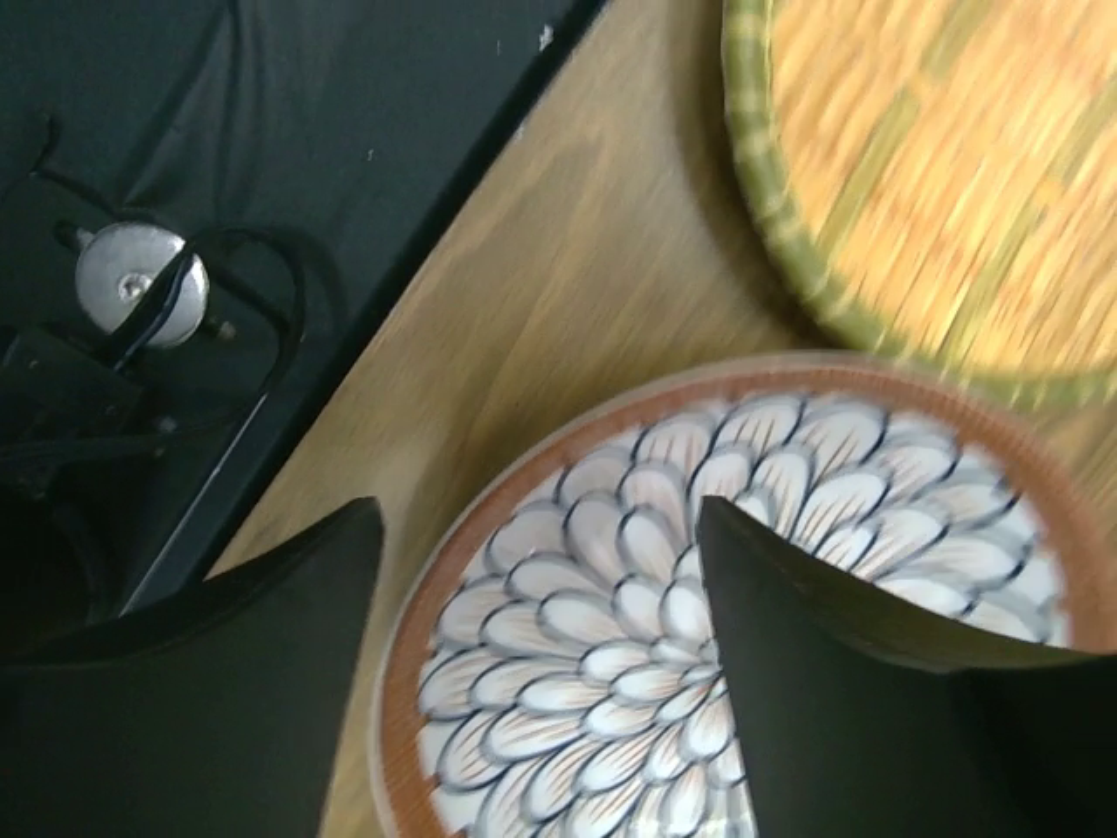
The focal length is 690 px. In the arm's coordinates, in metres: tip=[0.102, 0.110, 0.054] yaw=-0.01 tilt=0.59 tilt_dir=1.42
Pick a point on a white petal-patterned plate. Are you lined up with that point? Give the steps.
White petal-patterned plate: pixel (552, 702)
Where the gripper would land: (531, 488)
Offset right in the image ≈ 0.006 m
Offset up in the image ≈ -0.078 m
Image right, in the arm's axes = (cos(yaw), sin(yaw)) = (cos(-0.01), sin(-0.01)) = (1.000, -0.010)
Image up, in the arm's axes = (-sin(yaw), cos(yaw)) = (0.010, 1.000)
Move = offset right × image right + offset up × image up = 0.006 × (1.000, -0.010) + (-0.078) × (0.010, 1.000) = (0.005, -0.078) m
Target = tip + move = (0.102, 0.110) + (0.005, -0.078) = (0.107, 0.032) m
Distance to move = √(0.005² + (-0.078)²) = 0.078 m
Lined up (within 0.02 m)? 0.078 ≥ 0.02, so no
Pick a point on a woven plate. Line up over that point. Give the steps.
Woven plate: pixel (925, 144)
Where the gripper would land: (531, 488)
Offset right in the image ≈ 0.101 m
Offset up in the image ≈ 0.078 m
Image right, in the arm's axes = (cos(yaw), sin(yaw)) = (cos(-0.01), sin(-0.01)) = (1.000, -0.010)
Image up, in the arm's axes = (-sin(yaw), cos(yaw)) = (0.010, 1.000)
Move = offset right × image right + offset up × image up = 0.101 × (1.000, -0.010) + 0.078 × (0.010, 1.000) = (0.102, 0.077) m
Target = tip + move = (0.102, 0.110) + (0.102, 0.077) = (0.204, 0.187) m
Distance to move = √(0.102² + 0.077²) = 0.128 m
Lined up before moving (within 0.02 m)? 0.128 ≥ 0.02, so no
